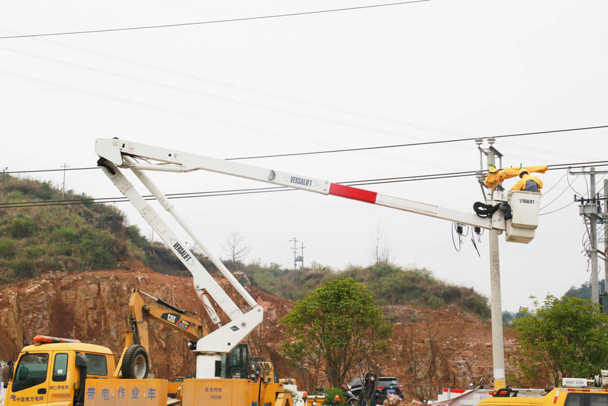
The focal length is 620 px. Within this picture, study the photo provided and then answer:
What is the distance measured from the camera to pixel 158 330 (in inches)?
1618

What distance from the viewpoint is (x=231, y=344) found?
627 inches

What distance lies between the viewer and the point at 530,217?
1540 cm

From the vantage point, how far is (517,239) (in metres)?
15.8

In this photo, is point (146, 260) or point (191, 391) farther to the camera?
point (146, 260)

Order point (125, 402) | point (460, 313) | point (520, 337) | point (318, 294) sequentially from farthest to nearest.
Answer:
point (460, 313) > point (318, 294) > point (520, 337) > point (125, 402)

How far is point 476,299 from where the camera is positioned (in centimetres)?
5834

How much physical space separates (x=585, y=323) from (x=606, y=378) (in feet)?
48.9

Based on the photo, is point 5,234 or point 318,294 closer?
point 318,294

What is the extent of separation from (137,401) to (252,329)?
3.45m

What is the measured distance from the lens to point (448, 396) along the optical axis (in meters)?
24.1

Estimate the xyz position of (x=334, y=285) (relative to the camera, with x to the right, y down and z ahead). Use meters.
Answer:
(1.62, 4.32, 32.75)

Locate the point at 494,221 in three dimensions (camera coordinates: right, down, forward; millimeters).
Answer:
(4834, 463, 15781)

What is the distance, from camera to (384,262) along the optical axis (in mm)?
68812

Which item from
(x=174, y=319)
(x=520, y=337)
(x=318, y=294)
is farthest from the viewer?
(x=318, y=294)

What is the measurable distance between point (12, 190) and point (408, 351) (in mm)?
37306

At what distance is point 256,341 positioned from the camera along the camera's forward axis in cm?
4228

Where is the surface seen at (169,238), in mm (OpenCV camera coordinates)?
(-3703, 991, 17188)

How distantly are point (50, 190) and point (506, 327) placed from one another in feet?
139

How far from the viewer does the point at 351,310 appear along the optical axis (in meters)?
32.5

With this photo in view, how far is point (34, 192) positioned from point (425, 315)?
36.4 metres

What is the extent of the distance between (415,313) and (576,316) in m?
26.0
